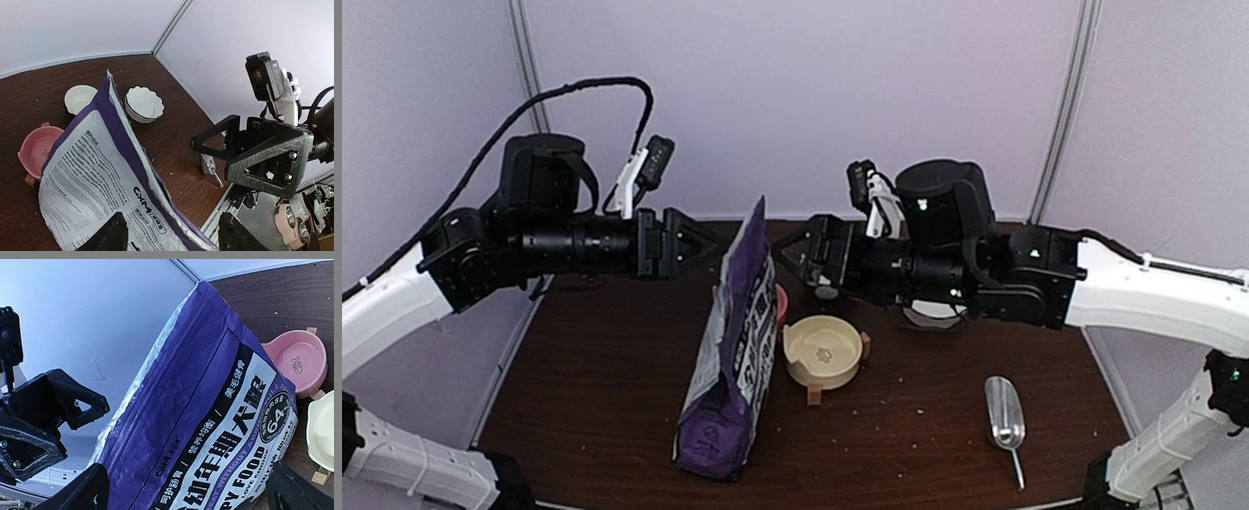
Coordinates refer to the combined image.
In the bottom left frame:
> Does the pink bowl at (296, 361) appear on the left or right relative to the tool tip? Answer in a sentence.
Horizontally, the pink bowl at (296, 361) is offset from the gripper to the right.
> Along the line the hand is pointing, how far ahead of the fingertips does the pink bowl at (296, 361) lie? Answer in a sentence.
Projected onto the approach axis, the distance from the fingertips to the pink bowl at (296, 361) comes to 10.6in.
